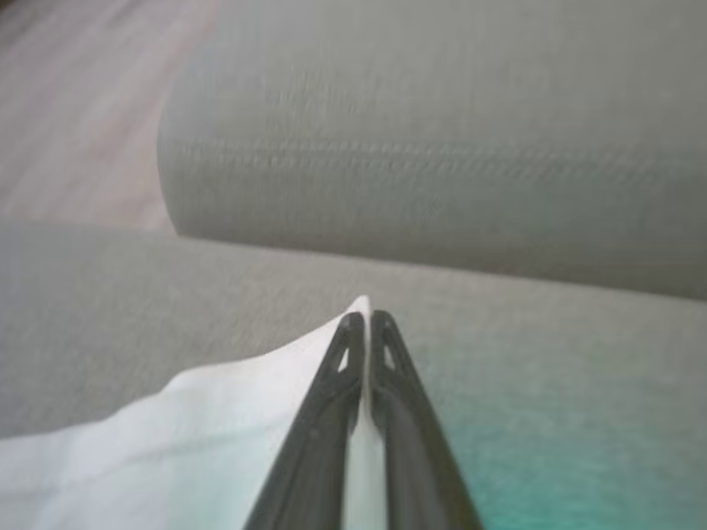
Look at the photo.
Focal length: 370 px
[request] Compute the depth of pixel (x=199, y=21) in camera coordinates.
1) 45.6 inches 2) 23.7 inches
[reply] 1
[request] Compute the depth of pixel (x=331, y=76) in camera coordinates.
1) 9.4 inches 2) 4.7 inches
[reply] 1
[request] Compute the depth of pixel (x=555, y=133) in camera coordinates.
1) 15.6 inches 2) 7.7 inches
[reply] 2
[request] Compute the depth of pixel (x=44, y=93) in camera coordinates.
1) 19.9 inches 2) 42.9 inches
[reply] 2
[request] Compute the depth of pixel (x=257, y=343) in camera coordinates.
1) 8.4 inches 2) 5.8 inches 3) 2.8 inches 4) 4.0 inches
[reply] 2
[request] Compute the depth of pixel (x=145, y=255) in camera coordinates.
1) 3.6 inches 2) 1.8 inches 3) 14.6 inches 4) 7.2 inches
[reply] 4
